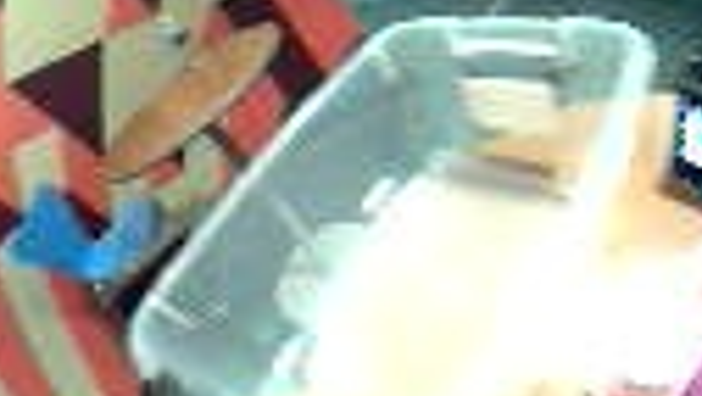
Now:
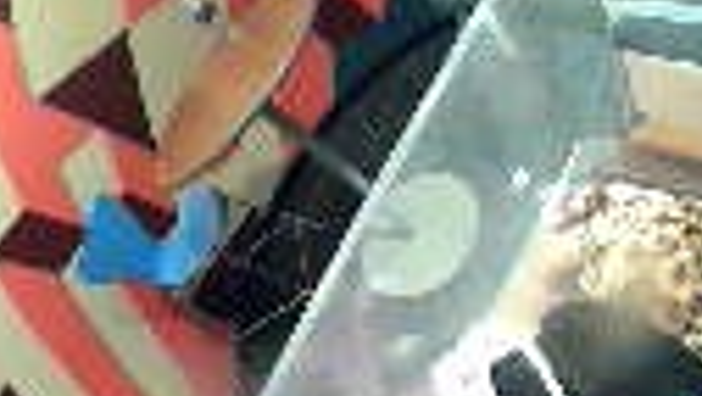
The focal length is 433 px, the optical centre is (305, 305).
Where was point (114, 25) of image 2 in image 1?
[92, 33]
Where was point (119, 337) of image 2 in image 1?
[36, 324]
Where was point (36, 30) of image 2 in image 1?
[21, 19]
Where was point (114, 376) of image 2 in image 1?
[24, 360]
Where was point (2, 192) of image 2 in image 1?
out of view
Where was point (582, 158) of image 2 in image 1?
[440, 163]
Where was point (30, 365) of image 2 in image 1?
out of view
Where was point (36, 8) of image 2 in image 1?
out of view
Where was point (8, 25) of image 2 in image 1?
out of view
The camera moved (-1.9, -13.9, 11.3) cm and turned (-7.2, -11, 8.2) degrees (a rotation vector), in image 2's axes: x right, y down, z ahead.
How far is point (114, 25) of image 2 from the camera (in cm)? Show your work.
Same point in image 1: (92, 33)
Lens distortion: too large to triangulate
Estimated depth ≈ 169.3 cm
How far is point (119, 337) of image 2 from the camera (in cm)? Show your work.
Same point in image 1: (36, 324)
Lens distortion: too large to triangulate
Estimated depth ≈ 182.0 cm
